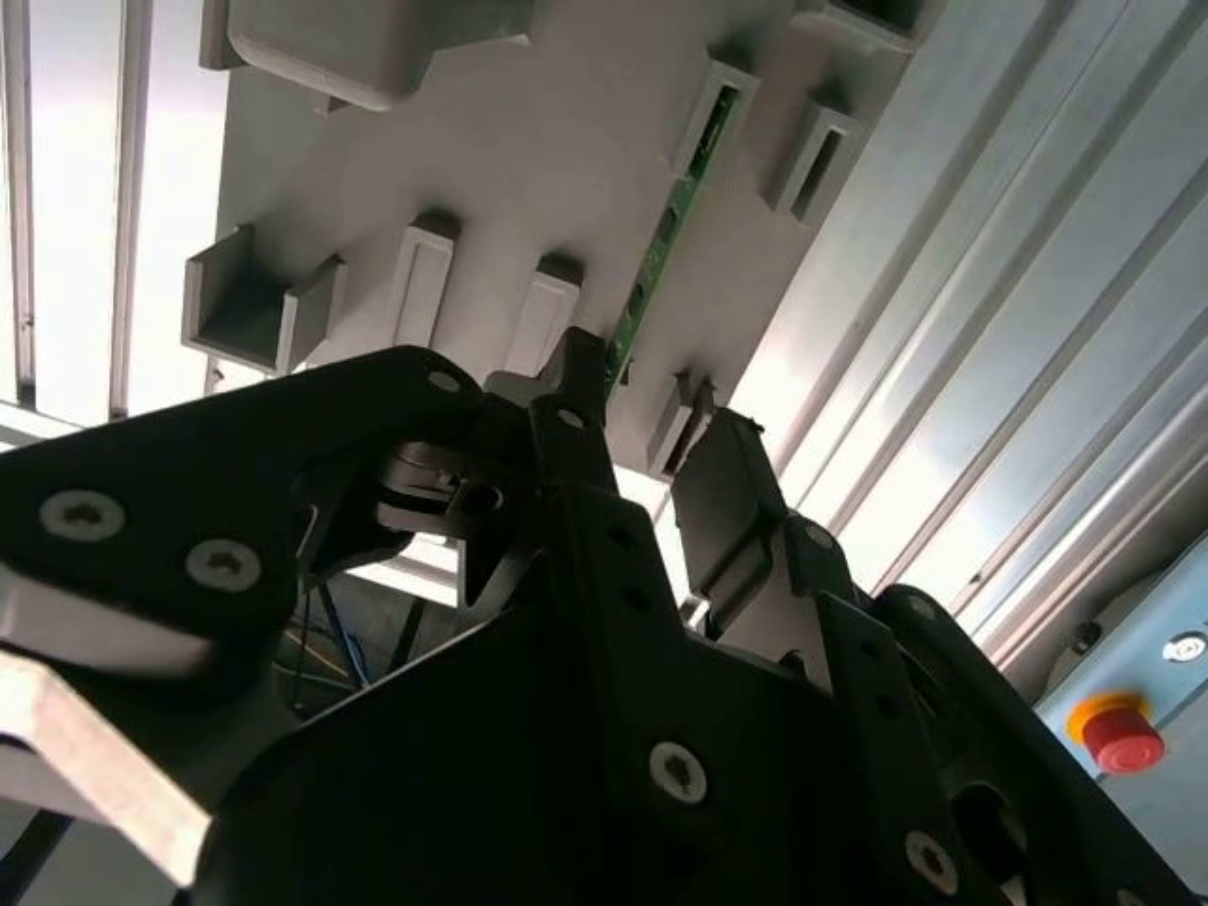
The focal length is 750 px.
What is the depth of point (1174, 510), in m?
0.326
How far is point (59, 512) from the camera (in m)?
0.067
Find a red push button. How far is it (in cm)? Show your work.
Location: (1112, 733)
Endpoints: (1084, 747), (1148, 720)
Size in the image = √((1148 - 1084)² + (747 - 720)²) = 69 px
True size ≈ 2.9 cm
Depth = focal length · true size / size in the image = 750 · 2.9 / 69 = 31.5 cm
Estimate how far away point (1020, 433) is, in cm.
31.1
